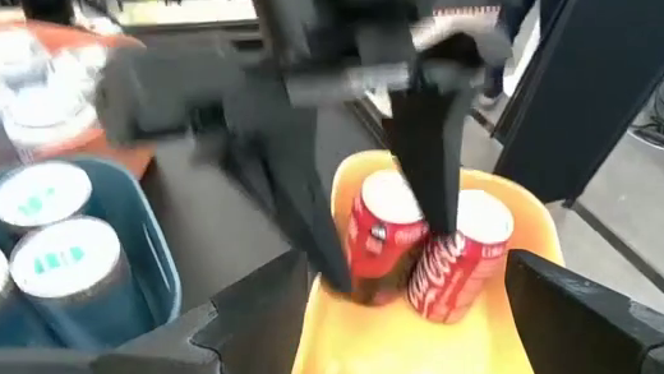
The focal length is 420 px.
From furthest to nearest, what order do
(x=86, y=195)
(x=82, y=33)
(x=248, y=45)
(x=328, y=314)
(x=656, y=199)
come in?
(x=656, y=199), (x=248, y=45), (x=82, y=33), (x=328, y=314), (x=86, y=195)

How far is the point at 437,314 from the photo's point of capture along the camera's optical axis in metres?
0.37

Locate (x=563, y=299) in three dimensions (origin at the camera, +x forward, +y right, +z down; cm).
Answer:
(7.4, 4.4, 2.1)

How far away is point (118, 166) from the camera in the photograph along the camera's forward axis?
0.32 metres

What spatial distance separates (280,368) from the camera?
0.08 m

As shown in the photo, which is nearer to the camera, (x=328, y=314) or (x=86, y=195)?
(x=86, y=195)

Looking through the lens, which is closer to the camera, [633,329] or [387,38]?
[633,329]

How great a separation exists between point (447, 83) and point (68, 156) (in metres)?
0.29

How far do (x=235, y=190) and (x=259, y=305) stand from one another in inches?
16.41

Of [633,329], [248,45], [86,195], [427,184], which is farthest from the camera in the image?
[248,45]

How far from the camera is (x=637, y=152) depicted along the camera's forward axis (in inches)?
79.35

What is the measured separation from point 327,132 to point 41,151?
327 mm

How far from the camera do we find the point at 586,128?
4.309 feet

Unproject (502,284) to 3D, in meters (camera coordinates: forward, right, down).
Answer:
(0.369, 0.158, 0.090)

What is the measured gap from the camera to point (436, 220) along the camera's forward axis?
0.21m

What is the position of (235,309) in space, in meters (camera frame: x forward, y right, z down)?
(0.072, -0.016, 0.021)

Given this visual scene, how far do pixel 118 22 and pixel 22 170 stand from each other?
17.65 inches

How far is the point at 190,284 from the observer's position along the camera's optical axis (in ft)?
1.28

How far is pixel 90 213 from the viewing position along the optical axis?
287 mm

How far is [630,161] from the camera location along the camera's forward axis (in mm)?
1950

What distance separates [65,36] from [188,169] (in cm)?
17.4

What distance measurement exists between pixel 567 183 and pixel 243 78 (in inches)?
65.37

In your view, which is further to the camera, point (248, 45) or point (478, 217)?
point (248, 45)
